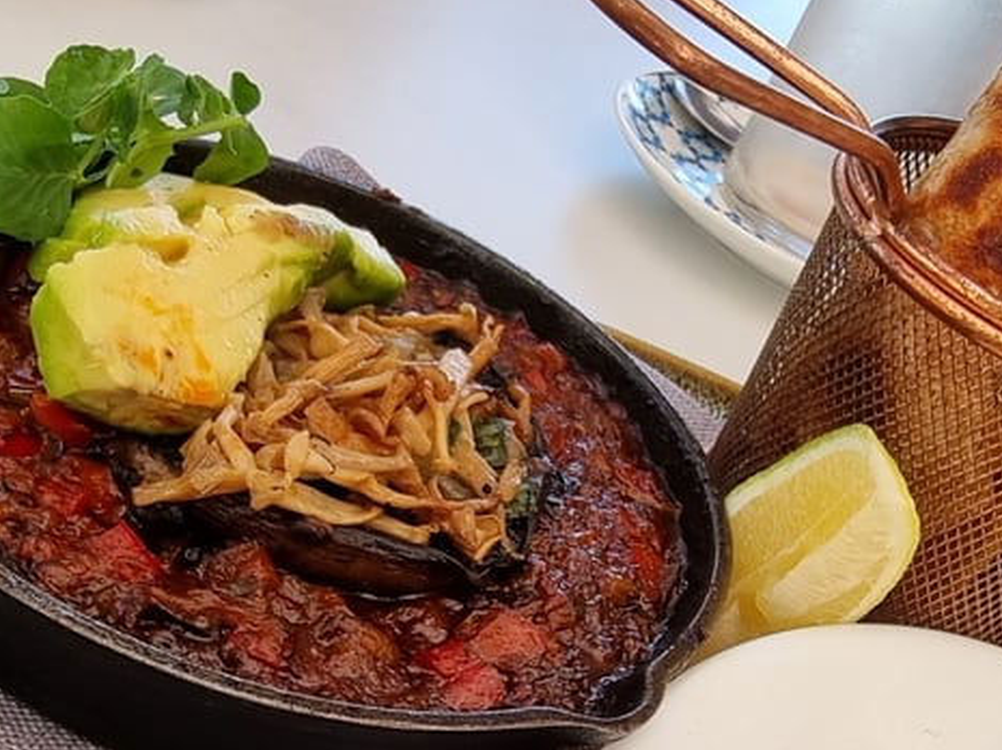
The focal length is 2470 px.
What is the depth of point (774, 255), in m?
0.645
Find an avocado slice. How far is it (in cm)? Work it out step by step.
Position in the image: (184, 294)
Edge pixels: (37, 341), (369, 233)
Size in pixels = √((369 − 37)² + (341 − 233)²) = 349 px
True size ≈ 6.1 cm
Distance = focal length × true size ÷ size in pixels = 2470 × 6.1 ÷ 349 = 43.2 cm
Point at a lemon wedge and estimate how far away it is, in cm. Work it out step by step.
Position in the image: (815, 537)
Edge pixels: (710, 651), (891, 455)
Size in pixels = √((891 − 710)² + (651 − 455)²) = 267 px
True size ≈ 5.2 cm
Distance = focal length × true size ÷ size in pixels = 2470 × 5.2 ÷ 267 = 48.1 cm
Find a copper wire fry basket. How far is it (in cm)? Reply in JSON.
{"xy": [931, 354], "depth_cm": 48.2}
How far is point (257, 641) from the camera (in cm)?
41.1
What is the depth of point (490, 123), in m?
0.678
